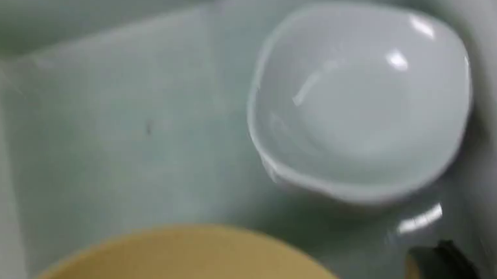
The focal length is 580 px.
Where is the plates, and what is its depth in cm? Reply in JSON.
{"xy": [360, 103], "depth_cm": 34.9}
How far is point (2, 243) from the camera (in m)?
0.417
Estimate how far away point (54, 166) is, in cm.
46.9
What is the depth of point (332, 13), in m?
0.360
